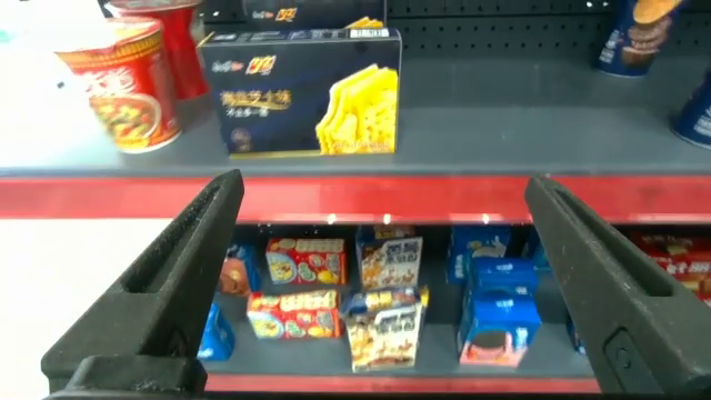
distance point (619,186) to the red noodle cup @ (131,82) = 44 cm
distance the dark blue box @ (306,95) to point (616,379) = 28 cm
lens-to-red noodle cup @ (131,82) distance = 31 cm
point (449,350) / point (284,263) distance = 33 cm
